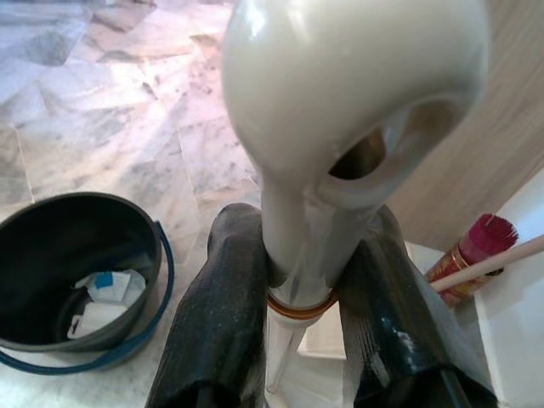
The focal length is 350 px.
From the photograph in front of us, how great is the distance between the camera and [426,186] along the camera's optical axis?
89.1cm

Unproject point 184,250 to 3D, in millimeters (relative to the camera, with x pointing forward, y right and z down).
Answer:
(915, -237, 125)

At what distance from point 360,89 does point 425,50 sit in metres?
0.015

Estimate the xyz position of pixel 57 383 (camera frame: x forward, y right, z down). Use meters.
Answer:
(0.691, -0.433, 0.360)

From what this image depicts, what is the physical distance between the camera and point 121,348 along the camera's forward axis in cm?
60.0

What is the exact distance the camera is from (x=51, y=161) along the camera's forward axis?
1.031 metres

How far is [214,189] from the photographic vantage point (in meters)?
1.063

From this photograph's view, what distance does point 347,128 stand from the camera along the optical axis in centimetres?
8.3

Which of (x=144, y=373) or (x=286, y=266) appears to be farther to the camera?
(x=144, y=373)

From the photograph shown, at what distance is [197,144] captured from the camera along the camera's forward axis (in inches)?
46.37

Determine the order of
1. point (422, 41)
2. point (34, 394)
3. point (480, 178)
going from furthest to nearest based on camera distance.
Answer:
1. point (480, 178)
2. point (34, 394)
3. point (422, 41)

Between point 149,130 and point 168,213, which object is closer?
point 168,213

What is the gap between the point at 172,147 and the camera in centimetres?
115.0

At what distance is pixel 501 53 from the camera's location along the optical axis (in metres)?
0.619

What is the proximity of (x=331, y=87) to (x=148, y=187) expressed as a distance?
1028mm

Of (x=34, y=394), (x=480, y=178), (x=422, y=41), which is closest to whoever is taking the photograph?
(x=422, y=41)

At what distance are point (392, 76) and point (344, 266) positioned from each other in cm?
4.4

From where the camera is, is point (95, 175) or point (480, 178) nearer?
point (480, 178)

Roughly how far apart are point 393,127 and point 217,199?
976 millimetres

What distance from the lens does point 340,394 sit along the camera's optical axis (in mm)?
759

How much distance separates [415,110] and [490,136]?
0.817 meters

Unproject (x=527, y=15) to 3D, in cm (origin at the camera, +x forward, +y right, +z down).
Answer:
(56.8, 40.9, -30.3)

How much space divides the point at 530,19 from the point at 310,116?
27.35 inches
